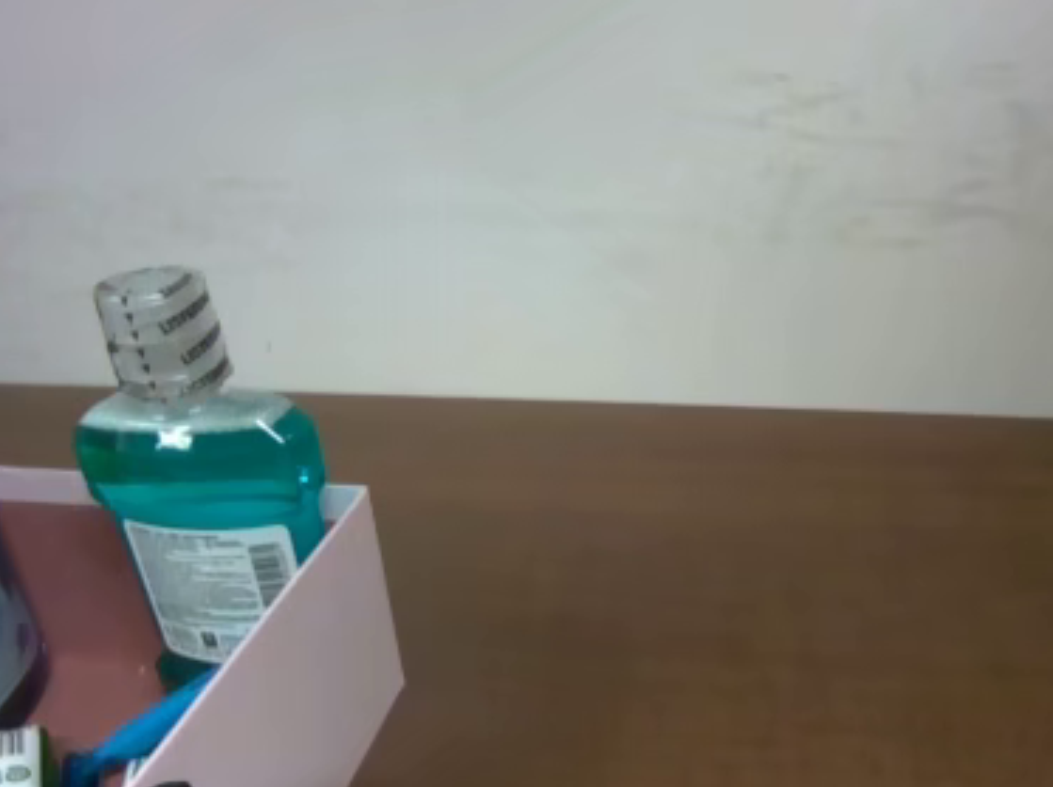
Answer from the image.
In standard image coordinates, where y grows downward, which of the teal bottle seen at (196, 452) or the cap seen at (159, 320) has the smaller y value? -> The cap.
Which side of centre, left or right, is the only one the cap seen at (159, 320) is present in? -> Left.
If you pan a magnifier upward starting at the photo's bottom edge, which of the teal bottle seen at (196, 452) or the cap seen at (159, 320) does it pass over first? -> The teal bottle.
